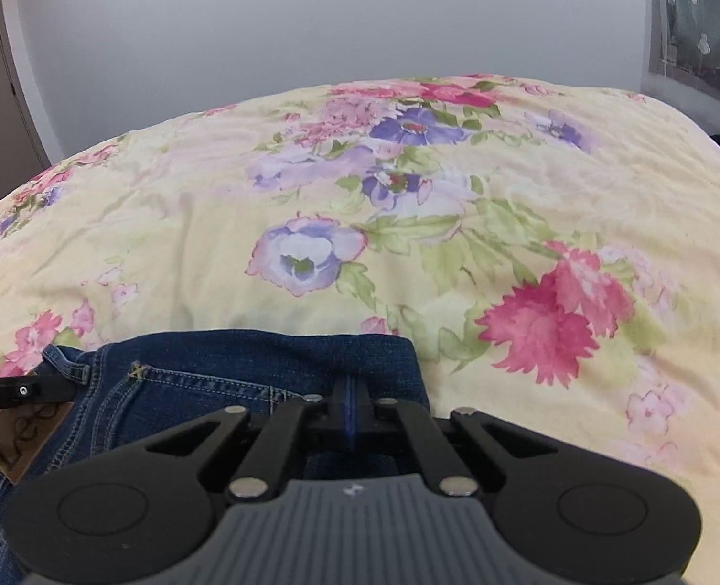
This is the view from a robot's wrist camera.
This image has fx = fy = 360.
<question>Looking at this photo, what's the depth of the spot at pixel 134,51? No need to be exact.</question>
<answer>131 cm</answer>
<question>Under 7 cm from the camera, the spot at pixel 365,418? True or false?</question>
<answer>false</answer>
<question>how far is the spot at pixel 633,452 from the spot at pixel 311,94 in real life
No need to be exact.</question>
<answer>62 cm</answer>
